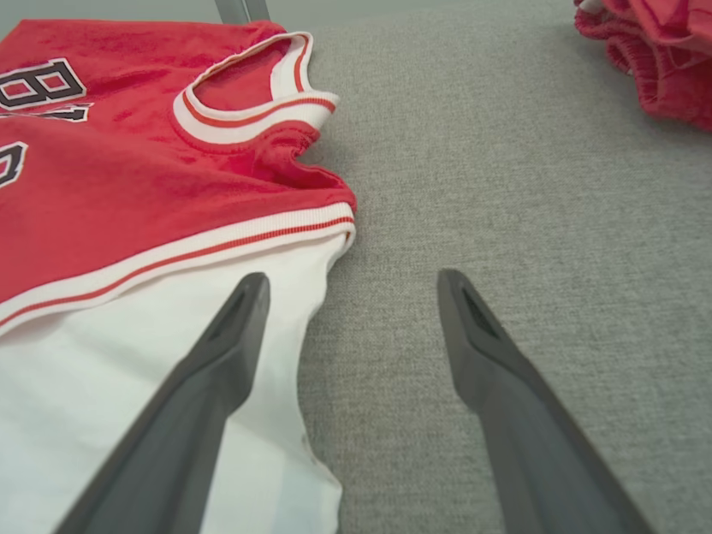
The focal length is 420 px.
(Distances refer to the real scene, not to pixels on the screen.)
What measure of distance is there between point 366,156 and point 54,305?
139 millimetres

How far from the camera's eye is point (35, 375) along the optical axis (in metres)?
0.13

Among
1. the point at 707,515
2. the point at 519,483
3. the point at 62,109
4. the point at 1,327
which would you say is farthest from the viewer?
the point at 62,109

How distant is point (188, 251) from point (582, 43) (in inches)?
9.55

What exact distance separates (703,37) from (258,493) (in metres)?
0.20

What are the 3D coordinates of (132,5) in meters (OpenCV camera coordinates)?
(-0.338, -0.395, 0.598)

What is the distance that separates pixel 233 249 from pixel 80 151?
94 millimetres

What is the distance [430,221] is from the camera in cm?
16.5

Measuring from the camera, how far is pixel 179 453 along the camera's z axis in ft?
0.21

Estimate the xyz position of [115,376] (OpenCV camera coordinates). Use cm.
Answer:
(-7.4, 3.4, 12.8)

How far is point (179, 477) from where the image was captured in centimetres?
6.3

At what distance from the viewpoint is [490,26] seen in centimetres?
27.4

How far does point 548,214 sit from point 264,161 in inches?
4.34

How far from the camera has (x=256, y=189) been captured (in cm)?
16.3

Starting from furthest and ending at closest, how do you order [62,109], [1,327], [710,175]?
[62,109], [710,175], [1,327]

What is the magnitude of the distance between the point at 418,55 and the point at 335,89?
2.37 inches

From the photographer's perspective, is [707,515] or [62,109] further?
[62,109]

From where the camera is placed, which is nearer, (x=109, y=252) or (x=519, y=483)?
(x=519, y=483)

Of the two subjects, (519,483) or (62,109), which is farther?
(62,109)

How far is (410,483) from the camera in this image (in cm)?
11.4

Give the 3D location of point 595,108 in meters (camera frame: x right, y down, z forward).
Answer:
(0.111, -0.074, 0.197)

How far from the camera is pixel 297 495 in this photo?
4.44 inches

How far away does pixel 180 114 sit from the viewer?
22.1 cm
